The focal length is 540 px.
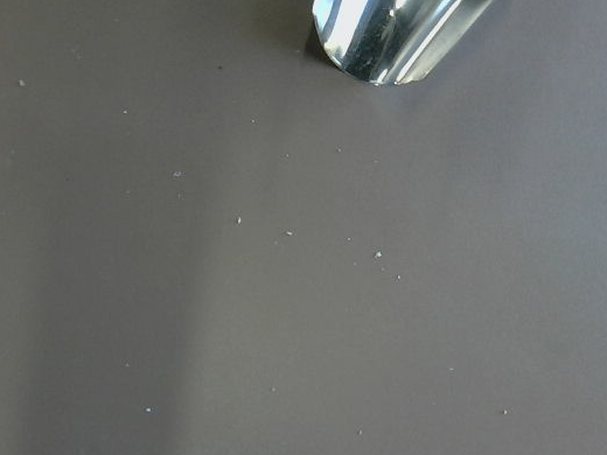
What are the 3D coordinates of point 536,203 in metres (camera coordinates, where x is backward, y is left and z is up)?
(-0.306, -0.132, 0.014)

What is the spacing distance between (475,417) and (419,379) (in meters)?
0.041

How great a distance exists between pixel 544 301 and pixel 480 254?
0.047m

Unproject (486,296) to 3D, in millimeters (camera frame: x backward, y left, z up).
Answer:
(-310, -105, -40)

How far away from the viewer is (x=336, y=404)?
1.028 feet

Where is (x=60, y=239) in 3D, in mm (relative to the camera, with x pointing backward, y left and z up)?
(-300, 136, -7)

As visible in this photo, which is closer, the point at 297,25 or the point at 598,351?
the point at 297,25

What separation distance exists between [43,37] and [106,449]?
9.21 inches

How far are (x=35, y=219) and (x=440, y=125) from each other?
231mm

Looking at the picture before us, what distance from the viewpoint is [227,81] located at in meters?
0.295

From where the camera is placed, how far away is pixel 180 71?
11.56 inches

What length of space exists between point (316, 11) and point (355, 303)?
15.8 centimetres

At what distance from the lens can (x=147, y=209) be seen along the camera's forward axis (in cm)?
30.0

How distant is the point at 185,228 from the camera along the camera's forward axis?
0.301 meters

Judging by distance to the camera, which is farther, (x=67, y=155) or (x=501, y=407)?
(x=501, y=407)

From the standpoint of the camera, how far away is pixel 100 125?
11.61 inches

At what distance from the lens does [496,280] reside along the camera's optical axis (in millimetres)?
310

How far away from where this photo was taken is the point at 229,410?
312 mm

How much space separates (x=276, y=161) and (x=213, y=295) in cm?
8.4

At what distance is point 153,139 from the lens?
0.296 m
